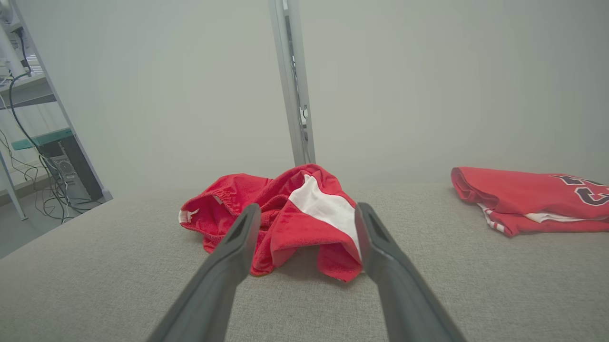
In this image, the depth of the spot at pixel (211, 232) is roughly 33.2 centimetres.
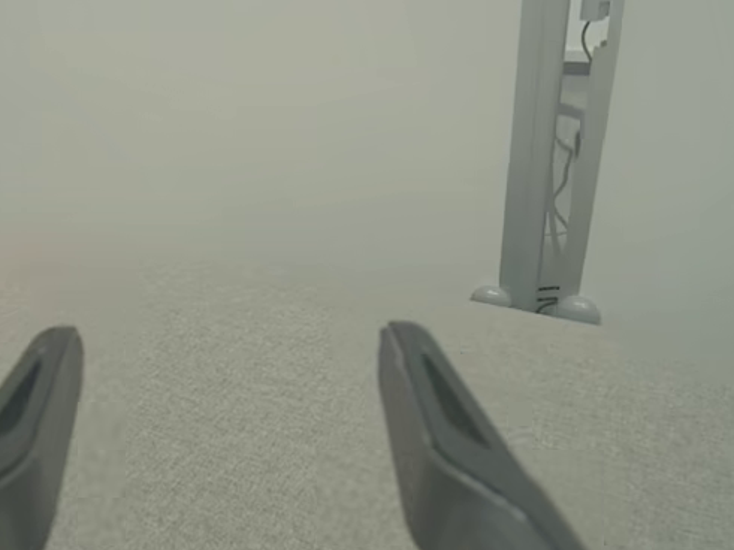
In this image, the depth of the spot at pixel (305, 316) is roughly 41.9 centimetres.
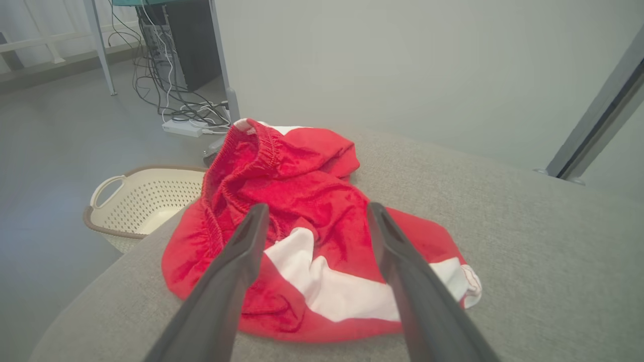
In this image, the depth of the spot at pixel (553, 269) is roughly 19.9 centimetres.
